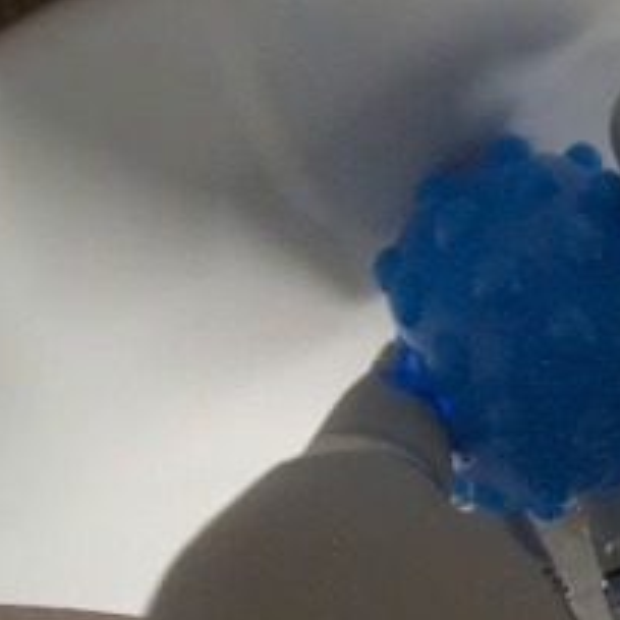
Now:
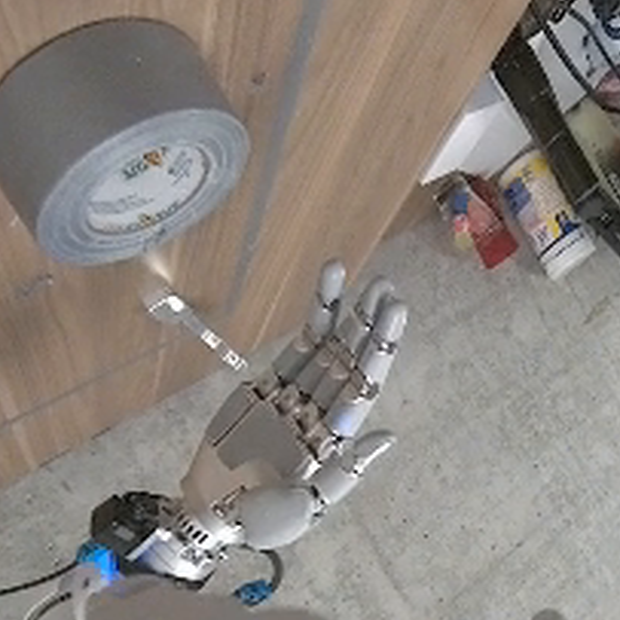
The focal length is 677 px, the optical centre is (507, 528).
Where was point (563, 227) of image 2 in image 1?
out of view
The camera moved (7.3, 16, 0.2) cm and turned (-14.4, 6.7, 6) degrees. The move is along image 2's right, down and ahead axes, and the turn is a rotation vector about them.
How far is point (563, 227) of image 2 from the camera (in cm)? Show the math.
Same point in image 1: out of view, so can't triangulate
Estimated depth ≈ 133.3 cm
